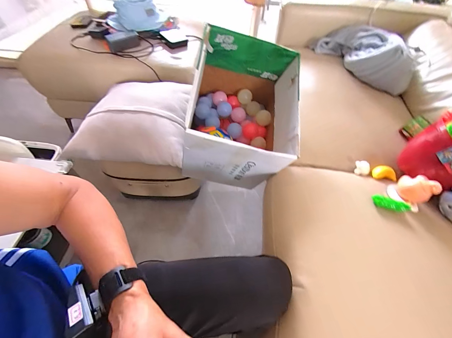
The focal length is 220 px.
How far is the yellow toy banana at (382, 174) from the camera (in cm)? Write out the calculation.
Endpoints: (371, 171), (396, 174)
Actual size ≈ 7.4 cm
Apparent size = √((396 − 371)² + (174 − 171)²) = 25 px
Depth = focal length × actual size / apparent size = 220 × 7.4 / 25 = 65.1 cm
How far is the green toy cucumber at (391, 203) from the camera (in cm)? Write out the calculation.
Endpoints: (371, 198), (411, 208)
Actual size ≈ 10.0 cm
Apparent size = √((411 − 371)² + (208 − 198)²) = 41 px
Depth = focal length × actual size / apparent size = 220 × 10.0 / 41 = 53.7 cm
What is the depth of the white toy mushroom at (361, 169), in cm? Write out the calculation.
Endpoints: (354, 169), (370, 169)
Actual size ≈ 4.9 cm
Apparent size = 370 − 354 = 16 px
Depth = focal length × actual size / apparent size = 220 × 4.9 / 16 = 67.4 cm
